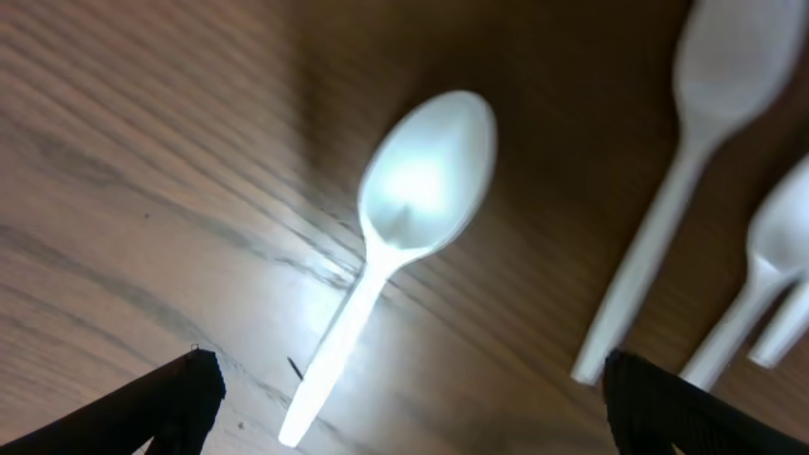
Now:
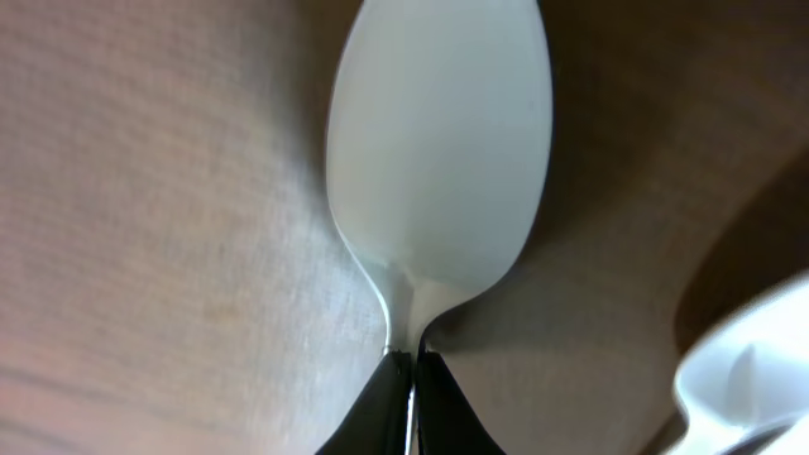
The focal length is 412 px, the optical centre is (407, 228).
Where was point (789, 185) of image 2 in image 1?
[790, 123]
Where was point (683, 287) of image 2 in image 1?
[739, 182]
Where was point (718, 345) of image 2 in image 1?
[757, 217]
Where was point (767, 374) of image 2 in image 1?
[779, 240]
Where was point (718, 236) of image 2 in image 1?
[759, 150]
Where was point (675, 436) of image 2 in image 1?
[718, 313]
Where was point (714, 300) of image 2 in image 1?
[753, 193]
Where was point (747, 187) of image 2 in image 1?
[773, 122]
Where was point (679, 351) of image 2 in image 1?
[730, 233]
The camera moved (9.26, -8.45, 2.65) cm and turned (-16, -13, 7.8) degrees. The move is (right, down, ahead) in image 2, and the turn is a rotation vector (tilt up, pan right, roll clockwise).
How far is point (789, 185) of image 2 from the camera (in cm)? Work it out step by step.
In image 1: (790, 123)
Lens distortion: small
Corrected for the turn = (790, 123) rotated by (16, 13, -7.8) degrees = (1081, -170)
Parallax in y = -170 - 185 = -355 px
Pixels from centre = -170 - 228 = -398 px
Depth = (focal length × move down - pixels from centre × move ahead) / parallax = (412 × (-8.45) - (-398) × 2.65) / (-355) = (-3481.4 - (-1054.7)) / (-355) = -2426.7 / (-355) = 6.8 cm
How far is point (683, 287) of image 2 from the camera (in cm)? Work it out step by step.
In image 1: (739, 182)
Lens distortion: small
Corrected for the turn = (739, 182) rotated by (16, 13, -7.8) degrees = (962, -47)
Parallax in y = -47 - 287 = -334 px
Pixels from centre = -47 - 228 = -275 px
Depth = (focal length × move down - pixels from centre × move ahead) / parallax = (412 × (-8.45) - (-275) × 2.65) / (-334) = (-3481.4 - (-728.75)) / (-334) = -2752.65 / (-334) = 8.2 cm
